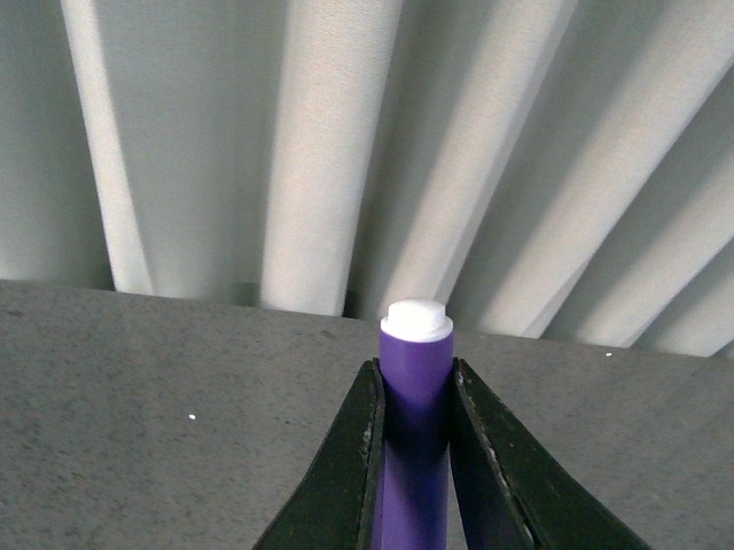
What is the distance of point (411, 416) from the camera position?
89mm

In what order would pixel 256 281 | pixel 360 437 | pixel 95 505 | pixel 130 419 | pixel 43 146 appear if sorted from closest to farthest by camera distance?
pixel 360 437 → pixel 95 505 → pixel 130 419 → pixel 43 146 → pixel 256 281

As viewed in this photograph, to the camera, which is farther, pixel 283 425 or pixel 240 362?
pixel 240 362

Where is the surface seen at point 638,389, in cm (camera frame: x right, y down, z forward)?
(31.5, 12.5, 52.6)

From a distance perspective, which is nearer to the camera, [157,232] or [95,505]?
[95,505]

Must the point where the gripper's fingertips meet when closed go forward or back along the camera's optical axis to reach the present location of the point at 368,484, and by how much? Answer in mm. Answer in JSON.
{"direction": "back", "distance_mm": 38}

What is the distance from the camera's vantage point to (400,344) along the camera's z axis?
0.087 m

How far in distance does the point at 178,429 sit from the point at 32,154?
26.1 cm

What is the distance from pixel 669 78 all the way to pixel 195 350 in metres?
0.446

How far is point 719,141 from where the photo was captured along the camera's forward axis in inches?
15.86

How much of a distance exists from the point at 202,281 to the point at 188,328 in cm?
5.1

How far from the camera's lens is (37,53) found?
0.339m

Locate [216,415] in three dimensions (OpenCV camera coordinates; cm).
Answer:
(-12.4, 11.1, 37.6)

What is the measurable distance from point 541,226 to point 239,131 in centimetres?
29.7

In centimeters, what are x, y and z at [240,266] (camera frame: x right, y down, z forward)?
(-13.2, -1.6, 47.7)

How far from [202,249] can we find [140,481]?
207mm

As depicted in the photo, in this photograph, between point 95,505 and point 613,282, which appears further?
point 613,282

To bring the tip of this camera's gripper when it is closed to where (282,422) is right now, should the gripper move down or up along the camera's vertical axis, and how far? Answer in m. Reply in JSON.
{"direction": "down", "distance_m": 0.098}

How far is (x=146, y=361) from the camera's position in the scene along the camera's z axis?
1.313 feet

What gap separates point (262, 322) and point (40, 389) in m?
0.191

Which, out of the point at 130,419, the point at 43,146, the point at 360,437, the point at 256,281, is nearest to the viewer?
the point at 360,437

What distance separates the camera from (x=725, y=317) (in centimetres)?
54.4

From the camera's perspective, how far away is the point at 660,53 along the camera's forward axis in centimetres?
33.4

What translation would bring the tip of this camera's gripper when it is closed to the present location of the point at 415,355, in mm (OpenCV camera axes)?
(0, -7, -15)

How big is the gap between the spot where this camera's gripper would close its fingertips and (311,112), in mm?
286

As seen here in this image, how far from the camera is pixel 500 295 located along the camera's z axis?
0.513 m

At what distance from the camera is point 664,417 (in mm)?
500
